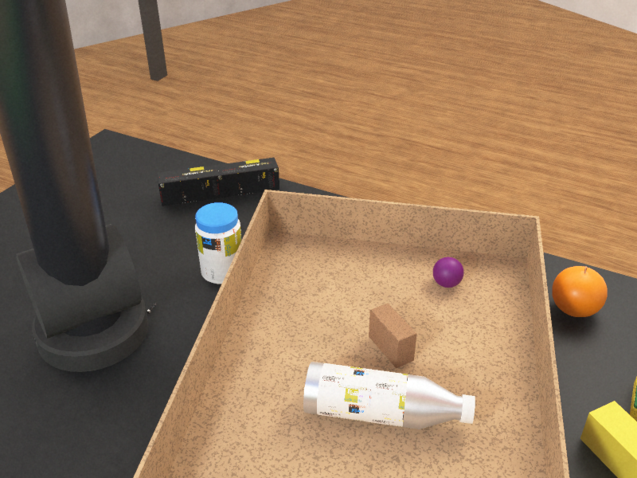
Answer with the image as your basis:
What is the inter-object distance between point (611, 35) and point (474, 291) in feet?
11.707

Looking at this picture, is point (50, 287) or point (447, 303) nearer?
point (50, 287)

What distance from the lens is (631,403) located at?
2.645 feet

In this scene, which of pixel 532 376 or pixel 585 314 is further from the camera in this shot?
pixel 585 314

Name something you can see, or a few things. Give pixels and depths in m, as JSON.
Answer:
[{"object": "bottle", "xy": [382, 397], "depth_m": 0.755}]

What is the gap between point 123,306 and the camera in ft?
2.795

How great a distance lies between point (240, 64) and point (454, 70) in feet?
3.655

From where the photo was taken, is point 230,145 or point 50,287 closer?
point 50,287

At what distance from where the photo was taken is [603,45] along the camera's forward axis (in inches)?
152.35

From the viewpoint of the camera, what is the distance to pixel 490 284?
0.982 meters

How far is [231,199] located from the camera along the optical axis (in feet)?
3.821

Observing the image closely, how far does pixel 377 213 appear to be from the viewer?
3.388 feet

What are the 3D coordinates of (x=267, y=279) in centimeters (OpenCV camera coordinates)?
(-7.2, 5.7, 99.4)

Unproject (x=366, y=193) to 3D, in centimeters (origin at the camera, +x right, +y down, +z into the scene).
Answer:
(18.4, -17.2, 267.1)

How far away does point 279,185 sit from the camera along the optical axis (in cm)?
118.3

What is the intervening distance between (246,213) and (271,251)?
11.3 centimetres

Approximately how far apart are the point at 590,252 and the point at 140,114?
203.6 cm

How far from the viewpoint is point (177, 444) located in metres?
0.757
